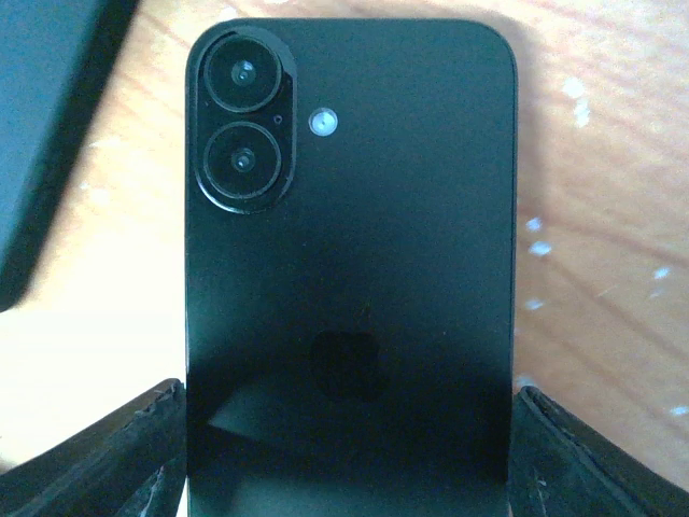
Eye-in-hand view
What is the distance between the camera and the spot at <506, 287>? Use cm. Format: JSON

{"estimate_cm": 8.7}

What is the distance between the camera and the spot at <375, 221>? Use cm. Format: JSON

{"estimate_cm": 8.7}

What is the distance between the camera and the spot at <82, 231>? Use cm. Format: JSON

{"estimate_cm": 14.2}

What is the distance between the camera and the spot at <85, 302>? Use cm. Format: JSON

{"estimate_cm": 14.2}

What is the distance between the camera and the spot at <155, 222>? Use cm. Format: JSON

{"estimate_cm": 13.2}

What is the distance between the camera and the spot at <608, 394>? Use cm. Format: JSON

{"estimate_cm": 9.1}

